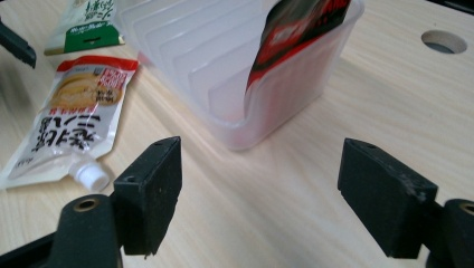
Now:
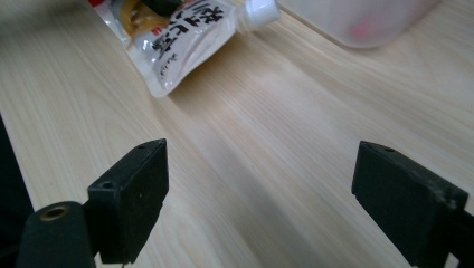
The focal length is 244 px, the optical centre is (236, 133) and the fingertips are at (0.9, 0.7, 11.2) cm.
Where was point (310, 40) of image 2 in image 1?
[202, 136]
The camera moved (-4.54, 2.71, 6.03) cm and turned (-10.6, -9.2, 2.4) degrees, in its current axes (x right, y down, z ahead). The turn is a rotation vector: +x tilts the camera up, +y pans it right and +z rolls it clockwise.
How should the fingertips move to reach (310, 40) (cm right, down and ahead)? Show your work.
In image 1: (202, 136)
Lens distortion: small
Without the rotation = (202, 136) rotated by (10.6, 9.2, -2.4) degrees = (240, 91)
Shift in x = 240 - 310 = -70 px
Pixels from centre = 240 - 236 = 4 px
Depth = (focal length * move right - pixels from centre * move ahead) / shift = (244 * (-4.54) - 4 * 6.03) / (-70) = (-1107.76 - 24.12) / (-70) = -1131.88 / (-70) = 16.2 cm
Right of the camera = (x - centre x) * depth / focal length = (310 - 236) * 16.2 / 244 = 4.9 cm
Down from the camera = (y - centre y) * depth / focal length = (40 - 133) * 16.2 / 244 = -6.2 cm
From the fingertips = (right, down, depth) - fingertips = (4.9, -6.2, 16.2) - (0.9, 0.7, 11.2) = (4.0, -6.9, 5.0) cm
Between the fingers? no
